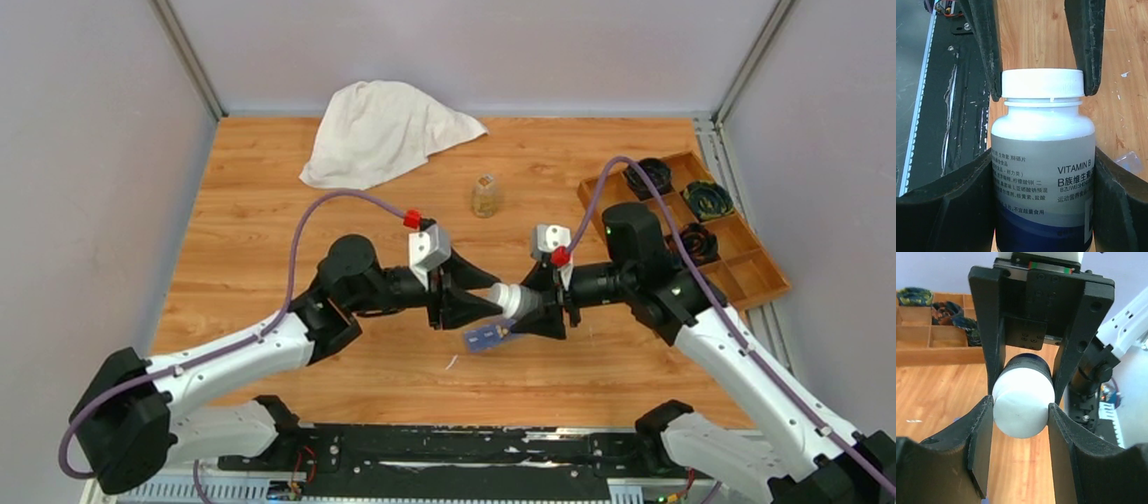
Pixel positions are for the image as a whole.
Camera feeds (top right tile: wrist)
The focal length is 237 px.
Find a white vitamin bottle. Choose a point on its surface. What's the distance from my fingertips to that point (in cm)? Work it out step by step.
Where the fingertips would meet: at (1045, 150), depth ≈ 14.9 cm
White vitamin bottle: at (1042, 176), depth ≈ 9.2 cm
Forward = object depth − fingertip depth = 9.2 − 14.9 = -5.7 cm
Right of the fingertips ≈ 0.1 cm
Down from the fingertips ≈ 0.3 cm
Straight-line distance = √(forward² + right² + down²) = √((-5.7)² + 0.1² + 0.3²) = 5.7 cm
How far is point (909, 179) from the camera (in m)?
0.355
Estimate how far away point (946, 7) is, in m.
0.467
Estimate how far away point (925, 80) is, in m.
0.411
